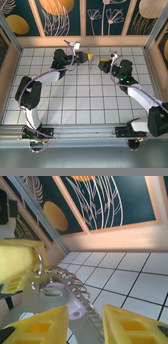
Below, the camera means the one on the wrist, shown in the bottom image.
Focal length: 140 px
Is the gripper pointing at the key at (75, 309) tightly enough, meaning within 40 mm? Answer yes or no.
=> Yes.
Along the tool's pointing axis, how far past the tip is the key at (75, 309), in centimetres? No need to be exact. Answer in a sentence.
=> The approach depth from the fingertips to the key at (75, 309) is about 2 cm.
